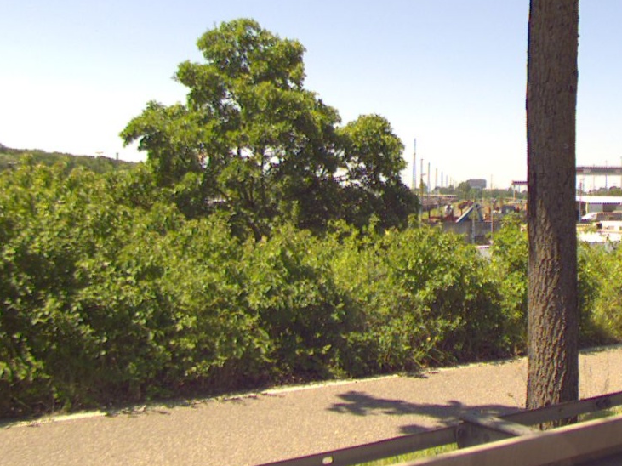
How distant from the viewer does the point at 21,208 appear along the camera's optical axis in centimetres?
644

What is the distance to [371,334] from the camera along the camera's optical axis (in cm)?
745

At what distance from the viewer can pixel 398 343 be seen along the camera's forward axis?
761cm

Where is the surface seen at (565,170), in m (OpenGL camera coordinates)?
(1.32, 0.31, -4.27)

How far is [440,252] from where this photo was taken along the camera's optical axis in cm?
968

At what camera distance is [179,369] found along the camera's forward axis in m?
6.39

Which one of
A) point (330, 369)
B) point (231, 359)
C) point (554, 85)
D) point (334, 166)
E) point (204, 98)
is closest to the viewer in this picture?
point (554, 85)

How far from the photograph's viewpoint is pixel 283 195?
14.2m

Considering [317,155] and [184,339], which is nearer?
[184,339]

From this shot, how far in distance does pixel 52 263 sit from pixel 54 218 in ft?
2.09

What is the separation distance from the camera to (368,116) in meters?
14.9

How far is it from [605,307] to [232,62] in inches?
293

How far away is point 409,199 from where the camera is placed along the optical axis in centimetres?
1581

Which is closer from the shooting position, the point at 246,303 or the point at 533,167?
the point at 533,167

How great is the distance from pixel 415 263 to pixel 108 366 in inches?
135

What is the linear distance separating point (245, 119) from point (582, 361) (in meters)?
6.96

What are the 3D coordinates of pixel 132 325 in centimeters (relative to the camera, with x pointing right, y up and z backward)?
(-129, -65, -624)

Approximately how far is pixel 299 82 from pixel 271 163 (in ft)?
7.75

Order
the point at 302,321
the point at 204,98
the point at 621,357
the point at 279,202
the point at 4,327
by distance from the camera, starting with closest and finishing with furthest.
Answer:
the point at 4,327
the point at 302,321
the point at 621,357
the point at 279,202
the point at 204,98

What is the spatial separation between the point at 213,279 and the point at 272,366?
34.1 inches

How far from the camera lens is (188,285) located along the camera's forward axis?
255 inches

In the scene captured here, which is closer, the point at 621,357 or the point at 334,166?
the point at 621,357

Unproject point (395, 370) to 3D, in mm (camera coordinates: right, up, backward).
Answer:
(763, -1187, -7539)
